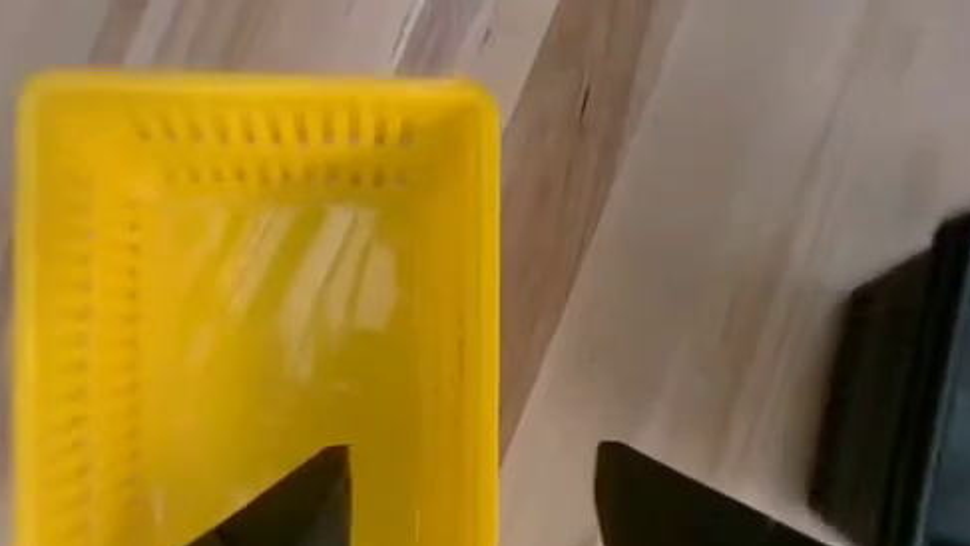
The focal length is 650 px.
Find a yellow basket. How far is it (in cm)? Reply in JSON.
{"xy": [247, 299], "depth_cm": 21.9}
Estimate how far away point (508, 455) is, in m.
0.226
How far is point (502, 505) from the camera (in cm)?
22.7
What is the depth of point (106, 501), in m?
0.193
